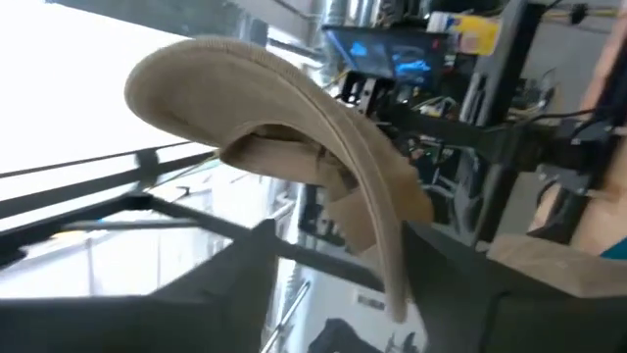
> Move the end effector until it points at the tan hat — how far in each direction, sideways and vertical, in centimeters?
Left 5.5 cm, up 4.1 cm
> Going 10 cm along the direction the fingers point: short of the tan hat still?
No
